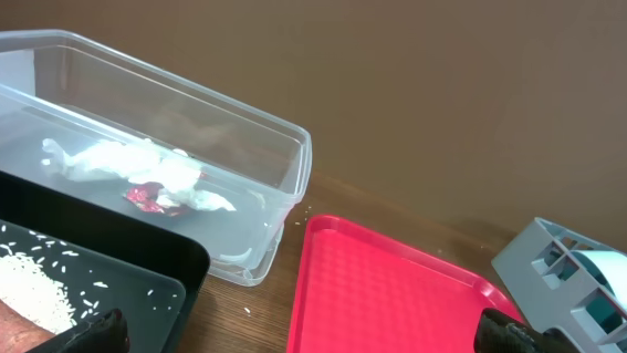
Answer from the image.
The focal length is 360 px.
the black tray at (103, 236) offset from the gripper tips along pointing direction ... 18 centimeters
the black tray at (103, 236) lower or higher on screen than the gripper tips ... higher
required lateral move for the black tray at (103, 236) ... left
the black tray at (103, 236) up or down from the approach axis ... down
